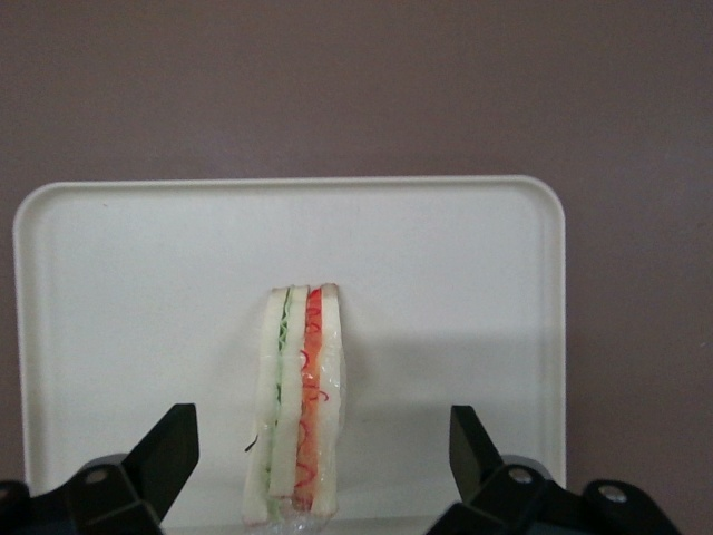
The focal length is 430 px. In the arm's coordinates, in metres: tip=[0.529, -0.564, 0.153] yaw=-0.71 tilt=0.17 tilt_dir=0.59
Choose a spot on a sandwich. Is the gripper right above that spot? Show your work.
Sandwich: pixel (301, 400)
Spot straight below the gripper: (331, 358)
Error right in the picture ≈ -0.017 m
Error up in the picture ≈ -0.020 m
Picture right, in the arm's axes = (cos(yaw), sin(yaw)) = (cos(-0.71), sin(-0.71)) = (0.758, -0.652)
Picture up, in the arm's axes = (-sin(yaw), cos(yaw)) = (0.652, 0.758)
Move = error right × picture right + error up × picture up = -0.017 × (0.758, -0.652) + (-0.020) × (0.652, 0.758) = (-0.026, -0.004) m
New position = tip + move = (0.529, -0.564) + (-0.026, -0.004) = (0.503, -0.568) m
Length of the move = √((-0.026)² + (-0.004)²) = 0.026 m
Lined up (within 0.02 m)? 0.026 ≥ 0.02, so no
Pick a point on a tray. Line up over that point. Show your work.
Tray: pixel (446, 279)
Spot straight below the gripper: (331, 358)
Error right in the picture ≈ 0.082 m
Error up in the picture ≈ 0.048 m
Picture right, in the arm's axes = (cos(yaw), sin(yaw)) = (cos(-0.71), sin(-0.71)) = (0.758, -0.652)
Picture up, in the arm's axes = (-sin(yaw), cos(yaw)) = (0.652, 0.758)
Move = error right × picture right + error up × picture up = 0.082 × (0.758, -0.652) + 0.048 × (0.652, 0.758) = (0.093, -0.017) m
New position = tip + move = (0.529, -0.564) + (0.093, -0.017) = (0.622, -0.581) m
Length of the move = √(0.093² + (-0.017)²) = 0.095 m
Already lined up (within 0.02 m)? 0.095 ≥ 0.02, so no
